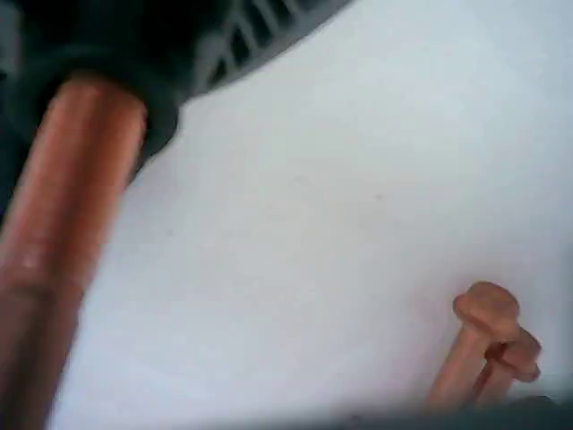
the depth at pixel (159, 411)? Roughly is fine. 14 cm
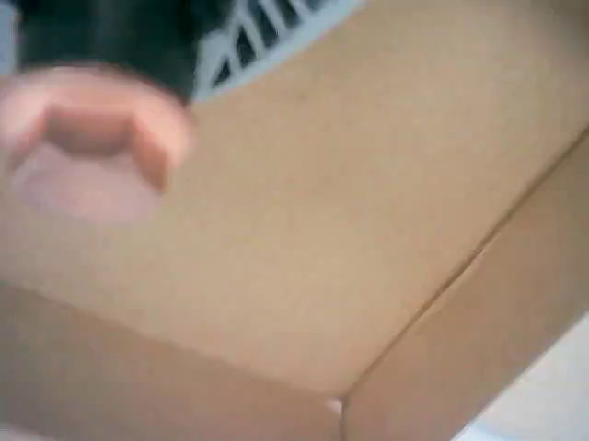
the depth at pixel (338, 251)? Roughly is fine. 21 cm
